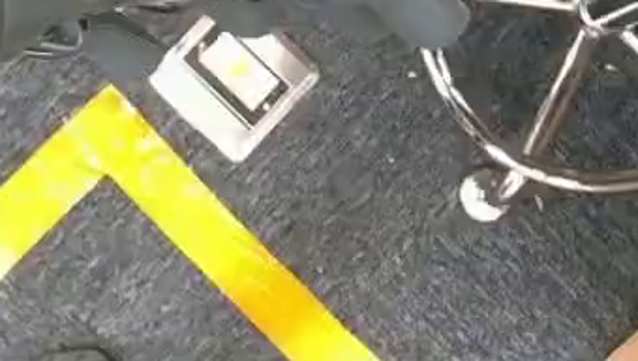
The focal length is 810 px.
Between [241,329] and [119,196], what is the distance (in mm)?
179

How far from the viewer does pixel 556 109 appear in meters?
0.725

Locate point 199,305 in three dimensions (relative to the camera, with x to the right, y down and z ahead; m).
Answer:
(-0.119, 0.125, 0.790)

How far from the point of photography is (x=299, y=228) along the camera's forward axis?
0.794 meters

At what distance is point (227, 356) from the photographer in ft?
2.601

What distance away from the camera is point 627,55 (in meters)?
0.826

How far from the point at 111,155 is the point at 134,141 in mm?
26

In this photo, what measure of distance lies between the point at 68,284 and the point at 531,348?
0.470m

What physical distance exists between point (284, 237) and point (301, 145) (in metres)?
0.091

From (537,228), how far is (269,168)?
27.3 cm

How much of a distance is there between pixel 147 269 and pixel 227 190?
112 millimetres

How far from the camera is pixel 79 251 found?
0.783m

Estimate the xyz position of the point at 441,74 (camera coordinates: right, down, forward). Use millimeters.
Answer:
(104, -90, 712)

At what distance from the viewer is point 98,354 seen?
0.775 metres

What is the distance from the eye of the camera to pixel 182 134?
78.5 centimetres

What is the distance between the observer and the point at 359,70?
0.796 m

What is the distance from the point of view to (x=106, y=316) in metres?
0.785

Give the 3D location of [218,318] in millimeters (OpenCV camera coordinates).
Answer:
(-101, 138, 792)
